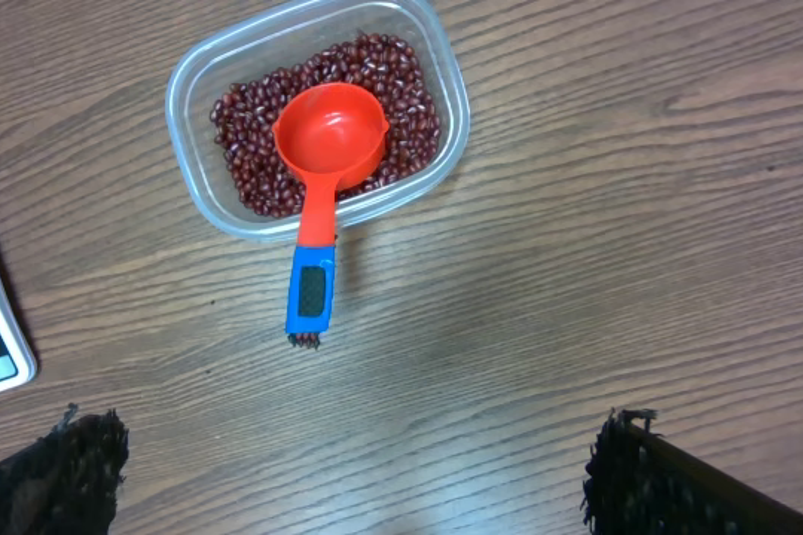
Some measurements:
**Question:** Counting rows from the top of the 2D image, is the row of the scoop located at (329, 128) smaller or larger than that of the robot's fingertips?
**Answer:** smaller

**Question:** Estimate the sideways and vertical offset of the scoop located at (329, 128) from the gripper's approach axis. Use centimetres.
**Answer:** 2.2 cm to the left, 2.5 cm up

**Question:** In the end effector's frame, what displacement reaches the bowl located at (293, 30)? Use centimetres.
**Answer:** 4.0 cm to the left, 7.9 cm up, 22.4 cm forward

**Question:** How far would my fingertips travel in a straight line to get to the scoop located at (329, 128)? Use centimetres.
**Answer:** about 23.4 cm

